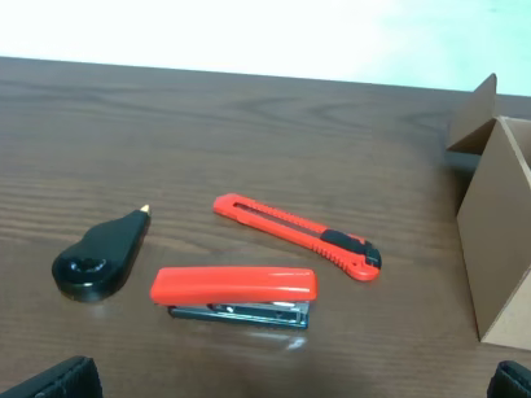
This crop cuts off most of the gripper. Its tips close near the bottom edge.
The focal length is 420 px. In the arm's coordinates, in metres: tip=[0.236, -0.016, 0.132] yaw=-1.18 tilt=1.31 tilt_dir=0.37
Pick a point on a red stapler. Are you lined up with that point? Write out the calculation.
Red stapler: at (255, 296)
Where the gripper would land if lowered straight down: below the image
Gap right in the image ~ -0.013 m
Gap up in the image ~ 0.117 m
Image right, in the arm's axes = (cos(yaw), sin(yaw)) = (cos(-1.18), sin(-1.18)) = (0.381, -0.925)
Image up, in the arm's axes = (-sin(yaw), cos(yaw)) = (0.925, 0.381)
Move = gap right * image right + gap up * image up = -0.013 * (0.381, -0.925) + 0.117 * (0.925, 0.381) = (0.103, 0.057) m
Target = tip + move = (0.236, -0.016) + (0.103, 0.057) = (0.339, 0.041) m
Distance to move = sqrt(0.103**2 + 0.057**2) = 0.118 m
Lined up (within 0.02 m)? 0.118 >= 0.02, so no
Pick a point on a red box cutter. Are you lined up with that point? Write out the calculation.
Red box cutter: at (347, 250)
Where the gripper would land if lowered straight down: below the image
Gap right in the image ~ 0.053 m
Gap up in the image ~ 0.183 m
Image right, in the arm's axes = (cos(yaw), sin(yaw)) = (cos(-1.18), sin(-1.18)) = (0.381, -0.925)
Image up, in the arm's axes = (-sin(yaw), cos(yaw)) = (0.925, 0.381)
Move = gap right * image right + gap up * image up = 0.053 * (0.381, -0.925) + 0.183 * (0.925, 0.381) = (0.189, 0.021) m
Target = tip + move = (0.236, -0.016) + (0.189, 0.021) = (0.425, 0.005) m
Distance to move = sqrt(0.189**2 + 0.021**2) = 0.190 m
Lined up (within 0.02 m)? 0.190 >= 0.02, so no
